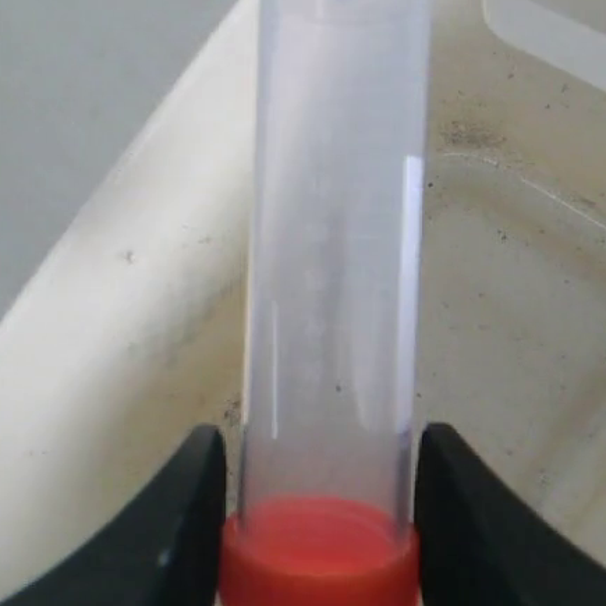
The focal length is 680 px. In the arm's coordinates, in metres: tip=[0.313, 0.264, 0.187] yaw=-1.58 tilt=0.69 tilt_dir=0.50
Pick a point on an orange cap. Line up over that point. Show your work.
Orange cap: pixel (322, 574)
Where the gripper would land: (319, 475)
Error right in the image ≈ 0.008 m
Error up in the image ≈ -0.013 m
Image right, in the arm's axes = (cos(yaw), sin(yaw)) = (cos(-1.58), sin(-1.58)) = (-0.009, -1.000)
Image up, in the arm's axes = (-sin(yaw), cos(yaw)) = (1.000, -0.009)
Move = error right × image right + error up × image up = 0.008 × (-0.009, -1.000) + (-0.013) × (1.000, -0.009) = (-0.013, -0.008) m
Goal = tip + move = (0.313, 0.264) + (-0.013, -0.008) = (0.300, 0.256) m
Distance to move = √((-0.013)² + (-0.008)²) = 0.015 m
Lined up before the move (within 0.02 m)? 0.015 < 0.02, so yes
